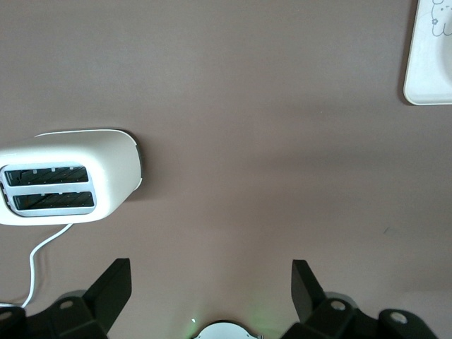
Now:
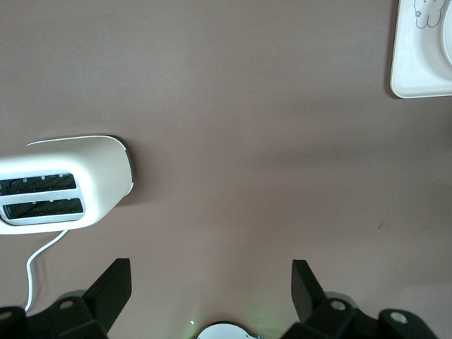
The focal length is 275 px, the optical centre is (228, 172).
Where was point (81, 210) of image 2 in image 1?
[92, 204]
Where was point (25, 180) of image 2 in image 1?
[35, 171]
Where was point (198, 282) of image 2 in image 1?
[201, 280]
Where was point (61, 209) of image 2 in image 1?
[70, 202]
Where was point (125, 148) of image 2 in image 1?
[135, 143]
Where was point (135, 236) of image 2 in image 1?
[140, 232]
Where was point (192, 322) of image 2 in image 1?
[193, 320]
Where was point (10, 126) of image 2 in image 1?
[20, 116]
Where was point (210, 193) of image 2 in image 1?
[219, 191]
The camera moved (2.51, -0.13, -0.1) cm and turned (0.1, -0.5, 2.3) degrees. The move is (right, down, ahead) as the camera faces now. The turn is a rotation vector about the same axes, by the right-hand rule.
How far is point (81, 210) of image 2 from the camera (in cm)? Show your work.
In image 1: (92, 204)
Lens distortion: small
With the camera's turn undone = (92, 204) rotated by (-0.1, 0.5, -2.3) degrees = (96, 210)
Disparity in x = 96 - 81 = 15 px
Pixels from centre = 96 - 228 = -132 px
Depth = (focal length * move right - pixels from centre * move ahead) / disparity = (275 * 2.51 - (-132) * (-0.1)) / 15 = (690.25 - 13.2) / 15 = 677.05 / 15 = 45.1 cm
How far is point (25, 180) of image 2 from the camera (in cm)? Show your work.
In image 1: (35, 171)
Lens distortion: small
With the camera's turn undone = (35, 171) rotated by (-0.1, 0.5, -2.3) degrees = (39, 179)
Disparity in x = 39 - 25 = 14 px
Pixels from centre = 39 - 228 = -189 px
Depth = (focal length * move right - pixels from centre * move ahead) / disparity = (275 * 2.51 - (-189) * (-0.1)) / 14 = (690.25 - 18.9) / 14 = 671.35 / 14 = 48.0 cm
